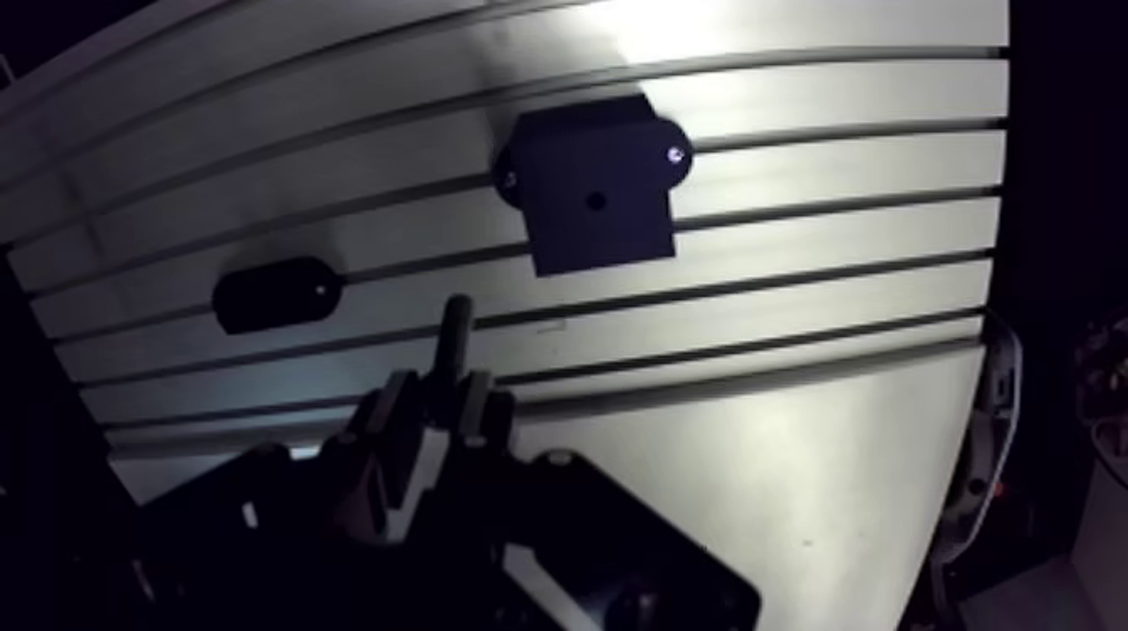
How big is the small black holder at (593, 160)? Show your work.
Physical size ≈ 11.1 cm
Edge pixels: (505, 199), (689, 170)
Apparent size = √((689 - 505)² + (199 - 170)²) = 186 px
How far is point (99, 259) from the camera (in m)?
0.41
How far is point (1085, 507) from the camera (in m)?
1.87
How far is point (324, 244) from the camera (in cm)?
40.8
